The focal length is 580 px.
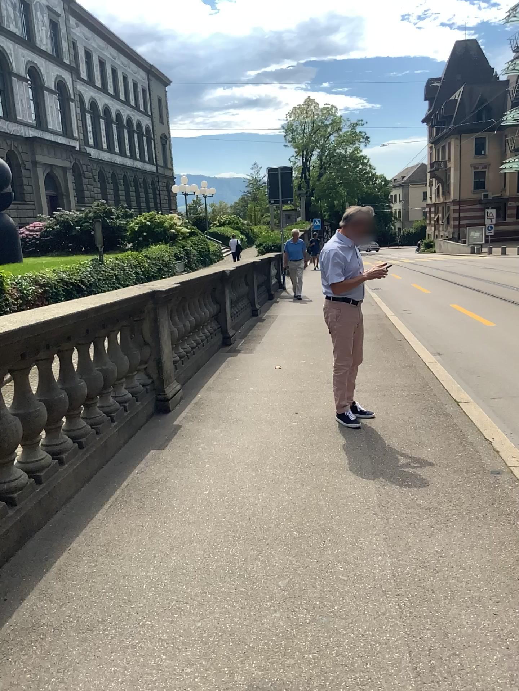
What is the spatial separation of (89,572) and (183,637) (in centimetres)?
61

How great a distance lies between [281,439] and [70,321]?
1.67 m

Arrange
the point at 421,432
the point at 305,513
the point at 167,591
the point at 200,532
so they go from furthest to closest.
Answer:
the point at 421,432 > the point at 305,513 > the point at 200,532 > the point at 167,591

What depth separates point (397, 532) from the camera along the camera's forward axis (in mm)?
2824

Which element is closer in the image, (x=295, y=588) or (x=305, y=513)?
(x=295, y=588)

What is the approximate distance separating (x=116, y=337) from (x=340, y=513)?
6.80ft

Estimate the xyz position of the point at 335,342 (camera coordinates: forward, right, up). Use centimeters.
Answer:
(442, 59, -4)

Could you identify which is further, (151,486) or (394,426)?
(394,426)

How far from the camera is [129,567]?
2.53m

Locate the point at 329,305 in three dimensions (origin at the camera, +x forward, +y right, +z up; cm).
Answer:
(437, 54, 25)

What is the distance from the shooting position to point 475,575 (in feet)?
8.02

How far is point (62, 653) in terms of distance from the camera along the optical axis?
2.01 m

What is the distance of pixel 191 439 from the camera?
409 cm

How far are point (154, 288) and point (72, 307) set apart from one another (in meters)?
1.42

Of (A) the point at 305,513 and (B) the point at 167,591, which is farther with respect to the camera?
(A) the point at 305,513

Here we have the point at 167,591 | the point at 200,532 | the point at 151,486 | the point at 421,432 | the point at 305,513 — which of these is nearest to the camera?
the point at 167,591

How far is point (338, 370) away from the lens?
177 inches

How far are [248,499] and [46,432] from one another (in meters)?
1.17

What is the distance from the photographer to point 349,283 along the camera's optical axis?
169 inches

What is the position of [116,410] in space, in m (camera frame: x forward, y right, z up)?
(4.10, -1.01, -0.52)

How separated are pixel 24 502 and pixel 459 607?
6.53 feet

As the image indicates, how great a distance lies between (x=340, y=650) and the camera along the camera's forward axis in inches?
80.4

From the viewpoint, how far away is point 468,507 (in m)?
3.06
